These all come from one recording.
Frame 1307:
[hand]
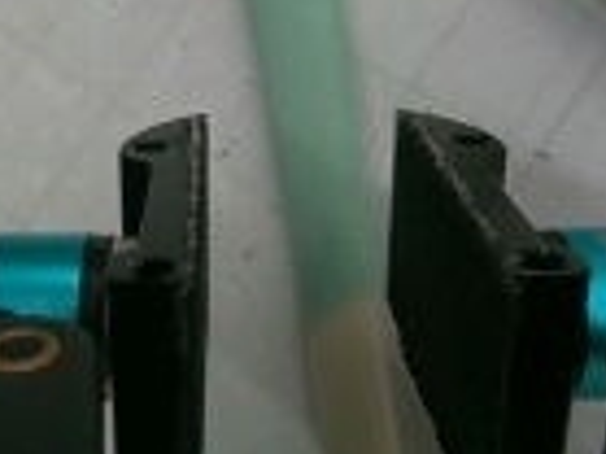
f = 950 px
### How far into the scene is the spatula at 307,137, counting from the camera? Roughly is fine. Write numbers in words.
thirteen centimetres

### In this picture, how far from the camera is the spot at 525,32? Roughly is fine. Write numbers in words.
thirteen centimetres

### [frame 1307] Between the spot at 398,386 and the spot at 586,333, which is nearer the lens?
the spot at 586,333

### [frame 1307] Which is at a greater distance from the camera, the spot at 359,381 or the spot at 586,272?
the spot at 359,381

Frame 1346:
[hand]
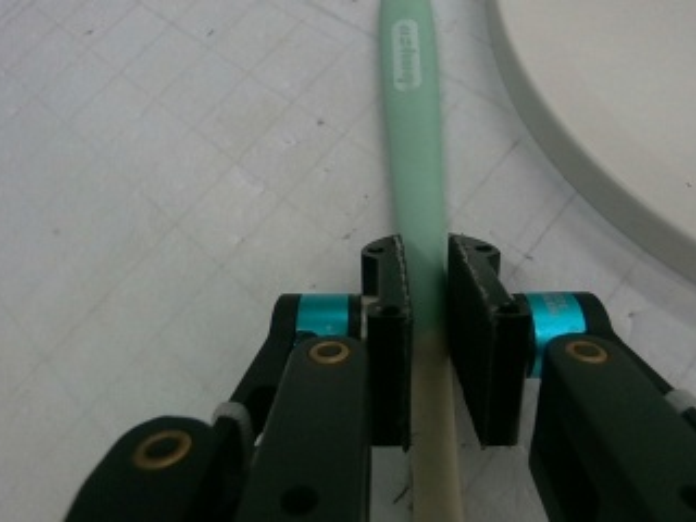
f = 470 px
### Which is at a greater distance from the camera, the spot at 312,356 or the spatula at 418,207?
the spatula at 418,207

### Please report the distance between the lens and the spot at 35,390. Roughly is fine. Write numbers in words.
twelve centimetres

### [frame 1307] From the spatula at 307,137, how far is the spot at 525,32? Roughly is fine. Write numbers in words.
three centimetres

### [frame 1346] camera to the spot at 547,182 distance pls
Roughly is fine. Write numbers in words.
eleven centimetres

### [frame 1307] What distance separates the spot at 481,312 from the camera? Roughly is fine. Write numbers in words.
eight centimetres

